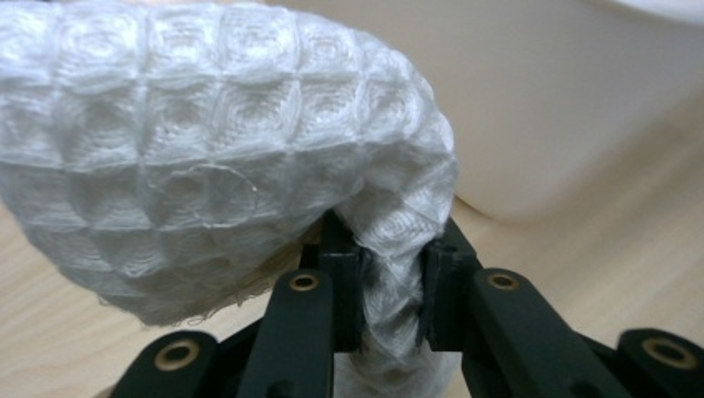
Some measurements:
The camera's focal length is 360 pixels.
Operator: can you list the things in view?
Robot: a white waffle-weave cloth, black gripper fingers, a smooth white object that may be a container, and a light wood-look surface.
Operator: Quick one: depth of the white waffle-weave cloth at (x=216, y=158) in cm?
Robot: Around 6.0 centimetres.
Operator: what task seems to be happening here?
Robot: the gripper seems to be picking up or moving a cloth.
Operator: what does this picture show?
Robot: a black gripper is pinching a white waffle-textured cloth above a light wood-look surface, with a smooth white object behind it.
